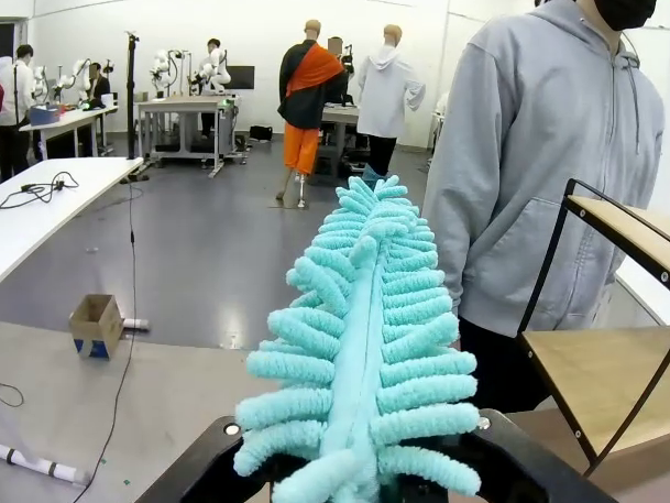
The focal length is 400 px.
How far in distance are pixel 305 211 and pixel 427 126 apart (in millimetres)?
3650

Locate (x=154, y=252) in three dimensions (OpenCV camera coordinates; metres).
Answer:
(-1.323, 0.005, 2.733)

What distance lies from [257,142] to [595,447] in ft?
21.150

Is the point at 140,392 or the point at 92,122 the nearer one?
the point at 140,392

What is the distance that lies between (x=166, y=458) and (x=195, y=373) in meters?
0.494

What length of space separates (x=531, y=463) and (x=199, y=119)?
18.390 ft

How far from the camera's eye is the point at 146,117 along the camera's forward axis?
4.443m

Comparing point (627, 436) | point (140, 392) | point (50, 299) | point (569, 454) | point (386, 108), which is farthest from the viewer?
point (386, 108)

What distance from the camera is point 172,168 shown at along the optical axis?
4587mm

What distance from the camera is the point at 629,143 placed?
534 mm

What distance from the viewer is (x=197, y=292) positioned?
237.0cm

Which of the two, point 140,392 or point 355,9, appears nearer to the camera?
point 140,392

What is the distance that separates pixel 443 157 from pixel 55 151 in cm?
462.5

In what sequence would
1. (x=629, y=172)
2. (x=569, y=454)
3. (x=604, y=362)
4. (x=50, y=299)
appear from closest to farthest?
1. (x=604, y=362)
2. (x=569, y=454)
3. (x=629, y=172)
4. (x=50, y=299)

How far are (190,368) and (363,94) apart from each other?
253.3 centimetres

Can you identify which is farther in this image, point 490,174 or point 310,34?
point 310,34

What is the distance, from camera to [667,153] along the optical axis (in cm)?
145.4

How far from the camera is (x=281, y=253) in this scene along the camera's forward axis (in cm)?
294.0

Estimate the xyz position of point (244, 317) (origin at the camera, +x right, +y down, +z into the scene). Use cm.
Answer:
(-51.1, 37.3, 220.6)

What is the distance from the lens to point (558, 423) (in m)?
0.503

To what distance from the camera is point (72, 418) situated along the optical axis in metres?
1.327

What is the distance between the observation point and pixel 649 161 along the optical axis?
0.551m

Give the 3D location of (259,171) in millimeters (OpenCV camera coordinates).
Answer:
(-918, -974, 4722)
